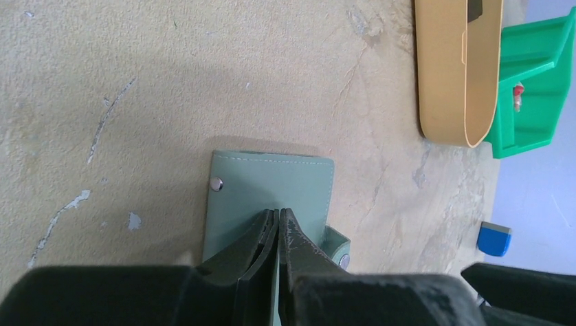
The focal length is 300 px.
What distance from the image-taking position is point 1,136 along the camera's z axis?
0.304 feet

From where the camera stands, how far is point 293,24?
164 mm

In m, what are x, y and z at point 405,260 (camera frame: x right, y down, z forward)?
(0.124, 0.103, 0.308)

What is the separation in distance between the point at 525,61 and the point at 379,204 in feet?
0.886

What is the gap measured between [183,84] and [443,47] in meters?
0.211

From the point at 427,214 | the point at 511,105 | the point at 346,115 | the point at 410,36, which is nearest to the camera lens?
the point at 346,115

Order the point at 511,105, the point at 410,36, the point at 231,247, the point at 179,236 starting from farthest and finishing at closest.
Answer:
the point at 511,105
the point at 410,36
the point at 179,236
the point at 231,247

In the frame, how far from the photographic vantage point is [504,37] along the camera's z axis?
1.355ft

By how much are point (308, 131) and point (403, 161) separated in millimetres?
135

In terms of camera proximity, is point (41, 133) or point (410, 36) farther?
point (410, 36)

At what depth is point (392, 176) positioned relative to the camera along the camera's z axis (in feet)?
0.867

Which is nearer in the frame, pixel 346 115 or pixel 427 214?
pixel 346 115

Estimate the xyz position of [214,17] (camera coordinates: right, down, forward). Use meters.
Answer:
(-0.033, -0.065, 0.133)

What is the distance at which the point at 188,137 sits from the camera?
0.437 ft

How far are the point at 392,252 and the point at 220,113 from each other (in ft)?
0.739

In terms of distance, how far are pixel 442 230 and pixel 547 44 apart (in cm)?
25.9

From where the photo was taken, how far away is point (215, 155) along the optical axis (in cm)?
14.1

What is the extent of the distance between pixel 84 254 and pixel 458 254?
477 millimetres

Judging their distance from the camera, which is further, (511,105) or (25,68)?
(511,105)

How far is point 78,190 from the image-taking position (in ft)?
0.353

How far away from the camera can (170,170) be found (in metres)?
0.129

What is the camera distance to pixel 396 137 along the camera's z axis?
260mm

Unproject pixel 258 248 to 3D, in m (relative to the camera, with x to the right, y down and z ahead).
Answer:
(-0.009, 0.027, 0.094)
